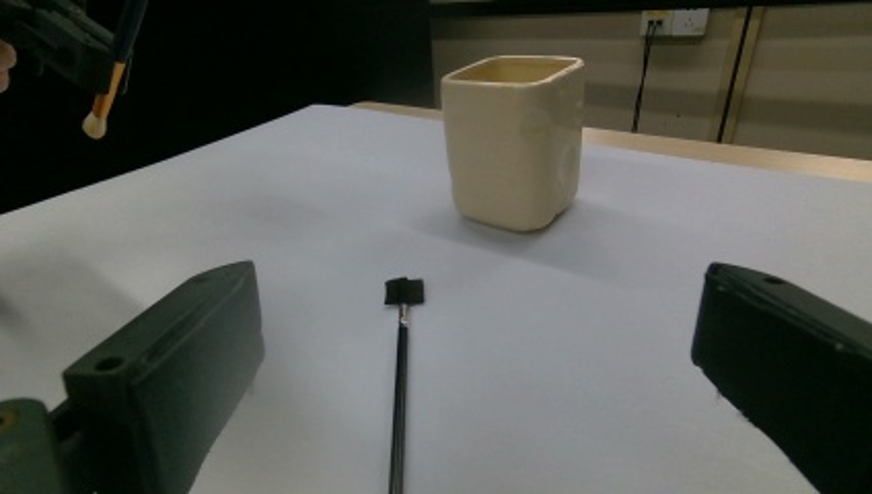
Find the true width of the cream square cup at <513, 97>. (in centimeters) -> 9.4 cm.
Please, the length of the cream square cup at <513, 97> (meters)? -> 0.136 m.
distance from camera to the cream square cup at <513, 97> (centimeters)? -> 27.6 cm.
